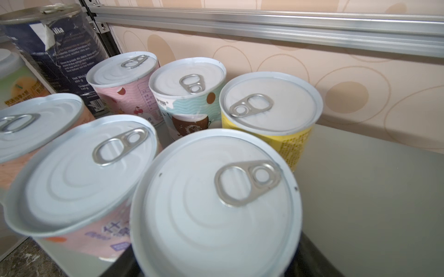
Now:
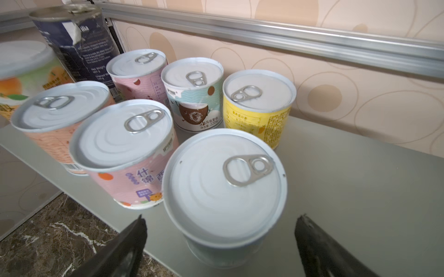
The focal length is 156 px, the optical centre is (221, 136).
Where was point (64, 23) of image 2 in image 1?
[31, 25]
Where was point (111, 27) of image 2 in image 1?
[108, 32]
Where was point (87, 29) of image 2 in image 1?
[62, 31]
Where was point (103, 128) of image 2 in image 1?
[62, 159]
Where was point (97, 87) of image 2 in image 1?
[71, 100]
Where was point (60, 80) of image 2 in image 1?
[30, 94]
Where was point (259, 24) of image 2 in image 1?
[266, 14]
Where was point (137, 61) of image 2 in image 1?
[123, 66]
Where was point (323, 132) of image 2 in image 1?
[356, 143]
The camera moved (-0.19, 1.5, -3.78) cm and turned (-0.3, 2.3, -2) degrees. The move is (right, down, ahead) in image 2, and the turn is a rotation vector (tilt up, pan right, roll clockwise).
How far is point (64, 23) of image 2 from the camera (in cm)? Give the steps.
Match in image 1: (31, 25)
Lens distortion: small, but non-square pixels can throw off triangulation
Estimated depth ≈ 17.5 cm
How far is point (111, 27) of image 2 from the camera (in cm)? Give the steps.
Match in image 1: (108, 32)
Lens distortion: small, but non-square pixels can throw off triangulation
Estimated depth ≈ 50.4 cm
